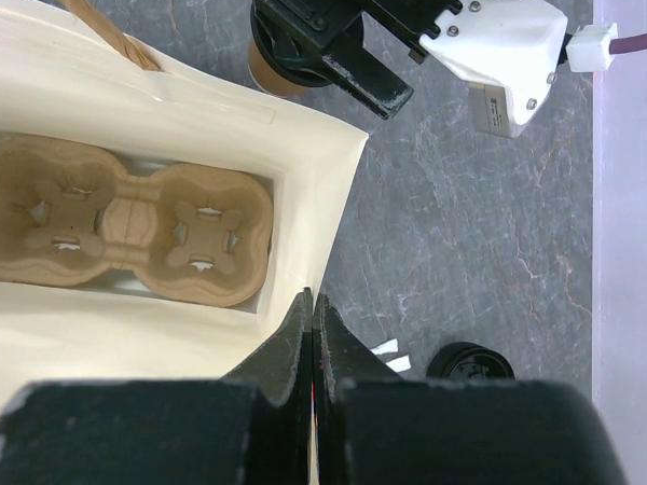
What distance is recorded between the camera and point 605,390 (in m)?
0.582

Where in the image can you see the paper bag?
(300, 136)

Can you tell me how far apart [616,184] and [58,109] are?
621 millimetres

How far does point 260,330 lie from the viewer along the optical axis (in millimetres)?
318

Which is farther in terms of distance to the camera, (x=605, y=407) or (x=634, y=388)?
(x=605, y=407)

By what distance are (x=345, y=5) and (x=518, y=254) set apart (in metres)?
0.404

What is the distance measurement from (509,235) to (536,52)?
349 millimetres

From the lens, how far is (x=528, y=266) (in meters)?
0.532

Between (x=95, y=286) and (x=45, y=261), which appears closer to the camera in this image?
(x=45, y=261)

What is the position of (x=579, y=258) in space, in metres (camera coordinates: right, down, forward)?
(0.343, 0.021, 0.563)

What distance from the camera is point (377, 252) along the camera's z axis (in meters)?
0.454

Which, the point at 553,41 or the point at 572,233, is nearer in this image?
the point at 553,41

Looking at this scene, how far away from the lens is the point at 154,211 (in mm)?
318

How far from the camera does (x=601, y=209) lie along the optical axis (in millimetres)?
568

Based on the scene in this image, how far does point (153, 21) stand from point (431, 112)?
292mm

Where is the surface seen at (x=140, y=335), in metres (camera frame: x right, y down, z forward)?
(-0.129, 0.066, 0.295)

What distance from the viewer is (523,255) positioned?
1.729ft

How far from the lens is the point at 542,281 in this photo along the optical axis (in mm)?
542
